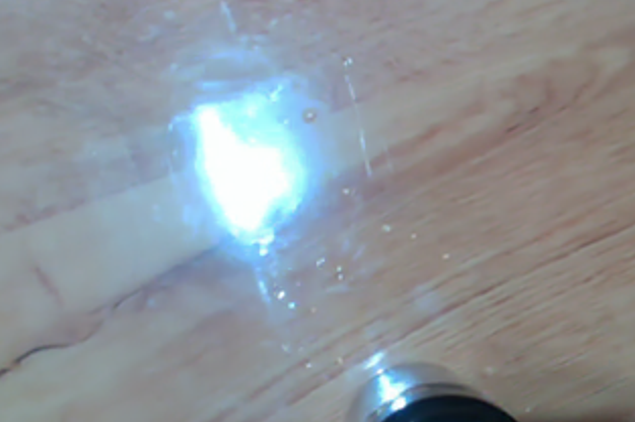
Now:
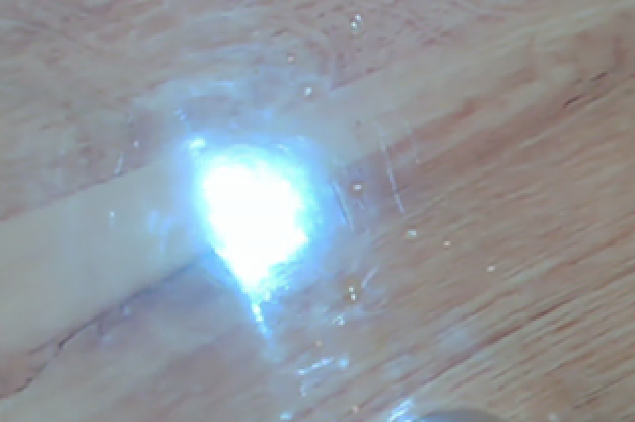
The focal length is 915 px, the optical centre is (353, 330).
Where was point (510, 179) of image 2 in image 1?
[463, 187]
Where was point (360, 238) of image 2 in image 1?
[346, 230]
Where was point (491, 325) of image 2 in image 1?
[445, 299]
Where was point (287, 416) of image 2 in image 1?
[288, 365]
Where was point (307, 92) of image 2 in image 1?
[308, 115]
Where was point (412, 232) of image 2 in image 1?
[387, 226]
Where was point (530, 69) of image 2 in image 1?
[481, 102]
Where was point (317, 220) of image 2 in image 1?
[314, 215]
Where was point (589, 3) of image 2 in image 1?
[528, 51]
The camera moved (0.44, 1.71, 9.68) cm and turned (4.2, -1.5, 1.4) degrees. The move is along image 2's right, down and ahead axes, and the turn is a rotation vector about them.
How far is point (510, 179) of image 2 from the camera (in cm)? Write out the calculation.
In image 1: (463, 187)
Lens distortion: small
Without the rotation = (463, 187) rotated by (-4.2, 1.5, -1.4) degrees = (484, 252)
Parallax in y = 252 - 179 = 73 px
Pixels from centre = 252 - 330 = -78 px
Depth = (focal length * move down - pixels from centre * move ahead) / parallax = (915 * 1.71 - (-78) * 9.68) / 73 = (1564.65 - (-755.04)) / 73 = 2319.69 / 73 = 31.8 cm
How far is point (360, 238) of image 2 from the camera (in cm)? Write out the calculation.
In image 1: (346, 230)
Lens distortion: small
Without the rotation = (346, 230) rotated by (-4.2, 1.5, -1.4) degrees = (368, 297)
Parallax in y = 297 - 238 = 59 px
Pixels from centre = 297 - 330 = -33 px
Depth = (focal length * move down - pixels from centre * move ahead) / parallax = (915 * 1.71 - (-33) * 9.68) / 59 = (1564.65 - (-319.44)) / 59 = 1884.09 / 59 = 31.9 cm
